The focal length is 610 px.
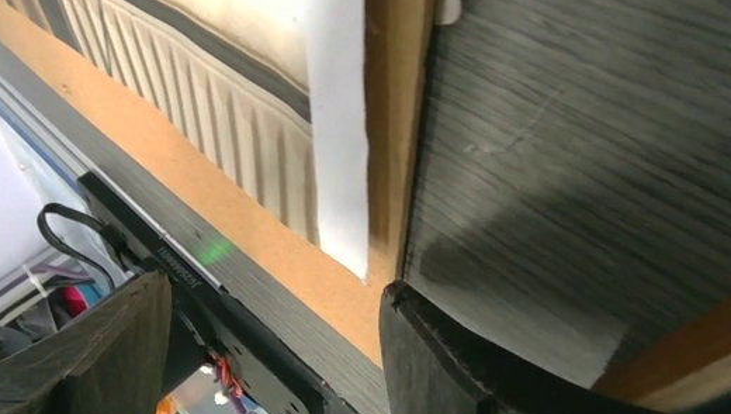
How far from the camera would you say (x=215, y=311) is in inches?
11.34

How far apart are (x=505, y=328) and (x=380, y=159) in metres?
0.046

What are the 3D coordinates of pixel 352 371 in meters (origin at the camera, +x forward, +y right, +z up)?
(0.225, -0.005, -0.060)

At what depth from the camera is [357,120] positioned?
0.125m

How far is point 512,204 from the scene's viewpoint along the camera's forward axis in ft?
0.367

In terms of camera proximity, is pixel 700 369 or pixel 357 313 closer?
pixel 700 369

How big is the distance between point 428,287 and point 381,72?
0.059m

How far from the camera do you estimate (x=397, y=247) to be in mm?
143

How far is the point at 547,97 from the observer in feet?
0.305

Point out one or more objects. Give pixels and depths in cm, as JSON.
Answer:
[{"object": "board", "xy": [399, 82], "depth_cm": 11.0}]

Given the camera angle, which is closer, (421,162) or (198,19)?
(421,162)

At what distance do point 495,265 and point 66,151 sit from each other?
327 millimetres

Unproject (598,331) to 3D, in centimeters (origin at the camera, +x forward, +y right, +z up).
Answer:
(11.6, 4.2, -2.3)

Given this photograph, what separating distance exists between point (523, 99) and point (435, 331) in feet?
0.132

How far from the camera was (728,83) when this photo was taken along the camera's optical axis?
7.5cm

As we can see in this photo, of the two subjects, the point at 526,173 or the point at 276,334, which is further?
the point at 276,334

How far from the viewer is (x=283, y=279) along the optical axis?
213mm

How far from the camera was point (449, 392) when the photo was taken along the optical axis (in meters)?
0.088
